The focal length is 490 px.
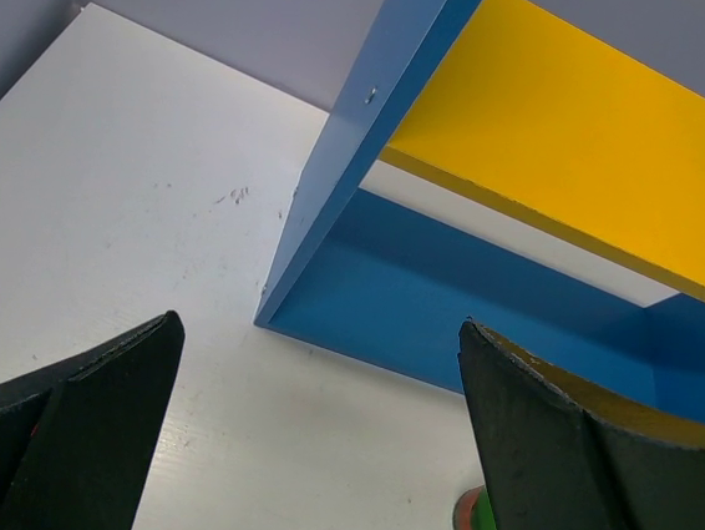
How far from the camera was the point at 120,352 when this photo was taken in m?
0.108

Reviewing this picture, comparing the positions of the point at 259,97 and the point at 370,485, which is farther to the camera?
the point at 259,97

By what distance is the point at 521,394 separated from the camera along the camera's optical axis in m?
0.100

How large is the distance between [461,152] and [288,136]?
356 mm

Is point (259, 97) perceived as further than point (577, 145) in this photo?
Yes

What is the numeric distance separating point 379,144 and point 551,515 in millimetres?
191

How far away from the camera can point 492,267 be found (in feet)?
1.964

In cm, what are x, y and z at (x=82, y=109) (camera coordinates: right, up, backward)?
(-27.9, 16.1, -49.4)

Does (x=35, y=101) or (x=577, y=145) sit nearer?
(x=577, y=145)

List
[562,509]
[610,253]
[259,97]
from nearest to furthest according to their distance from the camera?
[562,509]
[610,253]
[259,97]

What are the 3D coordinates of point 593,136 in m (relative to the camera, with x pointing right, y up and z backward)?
(0.154, 0.082, -0.316)

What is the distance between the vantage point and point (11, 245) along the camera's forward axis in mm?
412

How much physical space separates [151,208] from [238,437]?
9.26 inches

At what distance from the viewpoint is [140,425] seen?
0.119 m

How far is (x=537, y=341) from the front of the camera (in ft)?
1.886

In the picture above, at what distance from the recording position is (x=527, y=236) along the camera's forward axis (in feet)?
2.148

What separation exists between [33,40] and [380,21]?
1.368 feet

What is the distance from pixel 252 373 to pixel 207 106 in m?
0.311

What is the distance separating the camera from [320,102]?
613mm

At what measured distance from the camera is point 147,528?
361 mm

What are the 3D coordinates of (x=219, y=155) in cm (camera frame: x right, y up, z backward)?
(-14.6, 12.0, -53.2)

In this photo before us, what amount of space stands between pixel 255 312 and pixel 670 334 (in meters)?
0.520

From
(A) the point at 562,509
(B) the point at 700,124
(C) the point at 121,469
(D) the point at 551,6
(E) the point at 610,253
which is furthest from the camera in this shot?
(D) the point at 551,6
